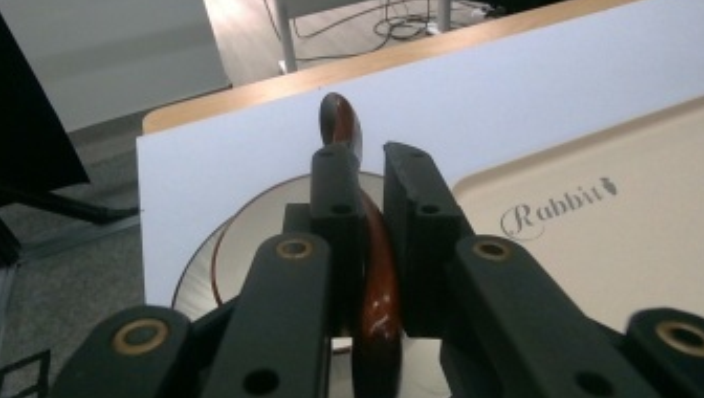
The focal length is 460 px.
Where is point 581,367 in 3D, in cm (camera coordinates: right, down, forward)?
(2.7, 2.0, 5.4)

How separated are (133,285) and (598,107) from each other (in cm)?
114.3

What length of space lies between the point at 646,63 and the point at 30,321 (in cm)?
135.6

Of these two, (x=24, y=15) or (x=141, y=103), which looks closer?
(x=24, y=15)

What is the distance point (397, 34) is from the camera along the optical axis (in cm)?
232.8

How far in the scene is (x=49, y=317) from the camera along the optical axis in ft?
3.666

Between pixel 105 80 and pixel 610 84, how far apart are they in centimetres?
171.4

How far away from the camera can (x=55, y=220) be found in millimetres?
1395

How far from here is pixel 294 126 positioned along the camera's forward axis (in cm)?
45.2

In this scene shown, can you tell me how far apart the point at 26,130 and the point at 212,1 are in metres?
2.279

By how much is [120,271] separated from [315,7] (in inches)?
50.37

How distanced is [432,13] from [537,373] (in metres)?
2.608

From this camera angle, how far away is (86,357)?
5.6 centimetres

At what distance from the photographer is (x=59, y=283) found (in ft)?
3.936

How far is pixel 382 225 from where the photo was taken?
4.07 inches

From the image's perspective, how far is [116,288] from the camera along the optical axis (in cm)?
117.7

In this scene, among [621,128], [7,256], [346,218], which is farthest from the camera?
[7,256]

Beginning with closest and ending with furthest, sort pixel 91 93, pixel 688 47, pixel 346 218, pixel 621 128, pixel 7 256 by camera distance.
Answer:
pixel 346 218
pixel 621 128
pixel 688 47
pixel 7 256
pixel 91 93

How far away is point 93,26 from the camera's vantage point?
1535mm

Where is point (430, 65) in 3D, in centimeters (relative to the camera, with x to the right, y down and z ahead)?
(9.0, -15.3, 52.3)

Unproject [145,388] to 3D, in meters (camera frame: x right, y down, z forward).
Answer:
(-0.024, 0.022, 0.052)

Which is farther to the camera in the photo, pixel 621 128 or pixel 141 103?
pixel 141 103

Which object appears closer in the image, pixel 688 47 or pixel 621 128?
pixel 621 128
